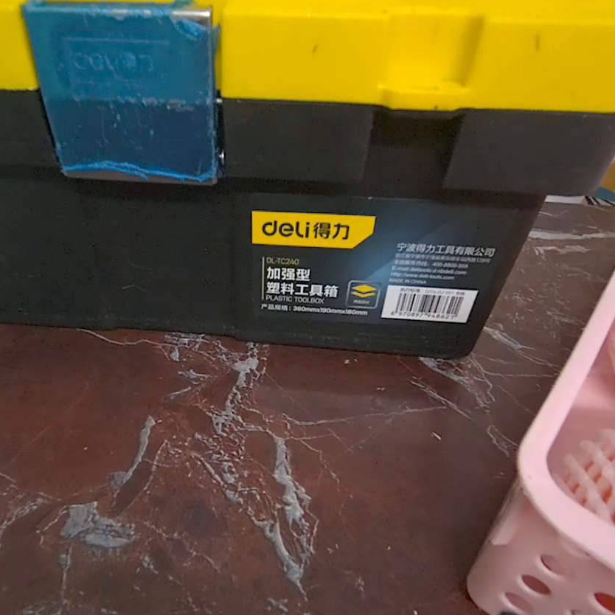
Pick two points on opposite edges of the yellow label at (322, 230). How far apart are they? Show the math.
Actual span: about 5.3 cm
Endpoints: (252, 227), (371, 233)
Span in the image = sqrt((371 - 252)^2 + (233 - 227)^2) = 119 px
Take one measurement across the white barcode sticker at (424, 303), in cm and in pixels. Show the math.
Actual span: about 4.2 cm
Endpoints: (384, 301), (472, 306)
Span in the image = sqrt((472 - 384)^2 + (306 - 301)^2) = 88 px
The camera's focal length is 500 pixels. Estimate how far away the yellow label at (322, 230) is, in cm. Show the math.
Distance from the camera = focal length * actual span / span in the image = 500 * 5.3 / 119 = 22.3 cm
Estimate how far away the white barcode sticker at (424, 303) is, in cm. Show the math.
Distance from the camera = focal length * actual span / span in the image = 500 * 4.2 / 88 = 23.9 cm
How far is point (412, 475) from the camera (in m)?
0.225
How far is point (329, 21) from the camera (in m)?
0.159
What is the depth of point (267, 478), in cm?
22.4
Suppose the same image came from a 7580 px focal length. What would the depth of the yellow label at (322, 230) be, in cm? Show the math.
Distance from the camera = focal length * actual span / span in the image = 7580 * 5.3 / 119 = 337.6 cm
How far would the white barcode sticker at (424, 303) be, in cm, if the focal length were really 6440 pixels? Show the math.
Distance from the camera = focal length * actual span / span in the image = 6440 * 4.2 / 88 = 307.4 cm
